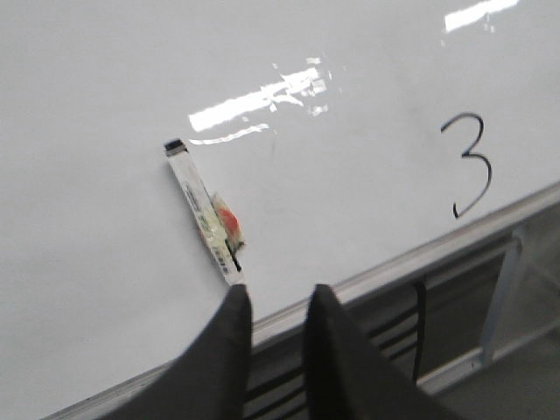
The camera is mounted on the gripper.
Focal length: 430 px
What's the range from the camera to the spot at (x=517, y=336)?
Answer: The camera sees the spot at (x=517, y=336) at a depth of 0.725 m.
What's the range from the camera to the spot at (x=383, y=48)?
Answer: The spot at (x=383, y=48) is at a depth of 0.351 m.
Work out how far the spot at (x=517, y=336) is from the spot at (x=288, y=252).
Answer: The spot at (x=517, y=336) and the spot at (x=288, y=252) are 0.568 m apart.
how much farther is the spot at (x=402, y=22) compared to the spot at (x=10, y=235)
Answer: Relative to the spot at (x=10, y=235), the spot at (x=402, y=22) is further back by 0.047 m.
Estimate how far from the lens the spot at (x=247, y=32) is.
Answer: From the lens, the spot at (x=247, y=32) is about 0.324 m away.
